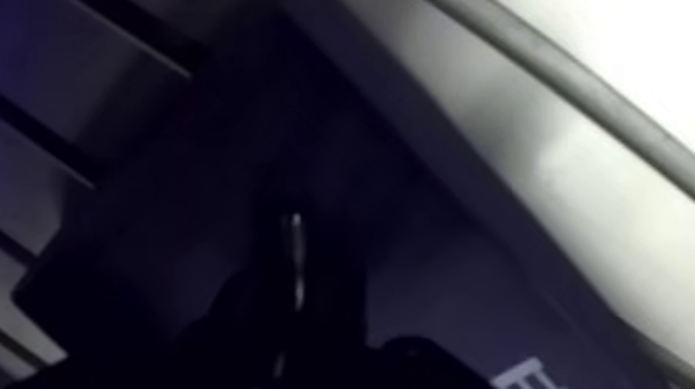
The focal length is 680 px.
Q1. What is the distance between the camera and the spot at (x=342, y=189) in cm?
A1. Approx. 16.3cm

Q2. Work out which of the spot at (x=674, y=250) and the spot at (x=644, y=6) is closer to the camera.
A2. The spot at (x=644, y=6)

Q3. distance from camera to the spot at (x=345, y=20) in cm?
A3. Approx. 15.0cm

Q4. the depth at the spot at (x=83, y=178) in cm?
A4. Approx. 19.6cm

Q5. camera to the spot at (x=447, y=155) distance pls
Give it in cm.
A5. Approx. 15.3cm

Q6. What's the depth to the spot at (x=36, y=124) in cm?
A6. Approx. 19.5cm

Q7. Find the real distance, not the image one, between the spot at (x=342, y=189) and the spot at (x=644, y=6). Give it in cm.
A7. Approx. 8.4cm

